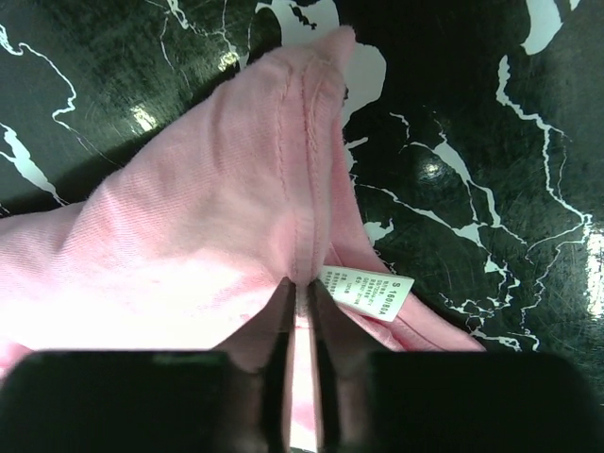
* **nearer item, the surface at (x=44, y=268) vs the surface at (x=582, y=161):** The surface at (x=582, y=161).
* **distance between the surface at (x=139, y=126) and the surface at (x=488, y=16):** 0.108 meters.
* **nearest to cam (the surface at (x=431, y=212)|the surface at (x=488, y=16)):** The surface at (x=488, y=16).
* **estimated 3D distance, the surface at (x=374, y=320) to the surface at (x=44, y=268):** 0.137 meters.
* **3D distance between the surface at (x=582, y=161) and the surface at (x=127, y=266):** 0.154 meters.
